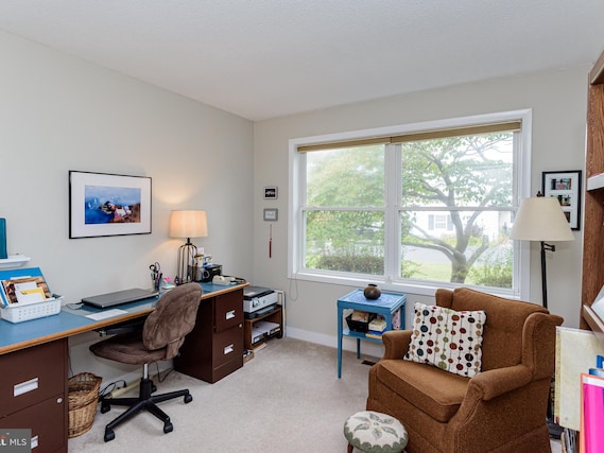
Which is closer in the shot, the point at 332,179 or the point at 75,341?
the point at 75,341

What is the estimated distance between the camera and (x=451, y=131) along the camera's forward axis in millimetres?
3165

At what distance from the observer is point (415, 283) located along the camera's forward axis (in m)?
3.45

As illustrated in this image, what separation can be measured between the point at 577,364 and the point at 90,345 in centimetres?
289

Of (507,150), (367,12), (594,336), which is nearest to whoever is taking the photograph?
(594,336)

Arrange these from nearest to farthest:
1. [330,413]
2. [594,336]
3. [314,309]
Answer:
1. [594,336]
2. [330,413]
3. [314,309]

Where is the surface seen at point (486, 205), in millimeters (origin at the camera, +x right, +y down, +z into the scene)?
(1631, -188, 3130)

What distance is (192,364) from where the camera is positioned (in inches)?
122

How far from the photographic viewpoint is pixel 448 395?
189 cm

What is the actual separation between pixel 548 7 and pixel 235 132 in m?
2.94

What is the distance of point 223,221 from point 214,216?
14 centimetres

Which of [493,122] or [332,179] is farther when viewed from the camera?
[332,179]

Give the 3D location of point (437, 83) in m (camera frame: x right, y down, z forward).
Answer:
(1.17, -1.24, 3.05)

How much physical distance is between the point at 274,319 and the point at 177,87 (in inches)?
102

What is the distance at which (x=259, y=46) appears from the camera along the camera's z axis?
2365mm

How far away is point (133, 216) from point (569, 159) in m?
3.49

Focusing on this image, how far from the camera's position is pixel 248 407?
2.60m

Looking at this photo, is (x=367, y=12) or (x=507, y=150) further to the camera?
(x=507, y=150)

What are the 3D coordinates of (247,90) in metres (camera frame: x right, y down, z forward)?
(-0.50, -1.24, 3.21)

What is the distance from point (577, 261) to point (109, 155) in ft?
12.2

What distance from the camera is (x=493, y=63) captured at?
2.64 m

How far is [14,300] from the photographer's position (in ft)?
6.94

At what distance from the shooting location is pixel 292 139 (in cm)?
400
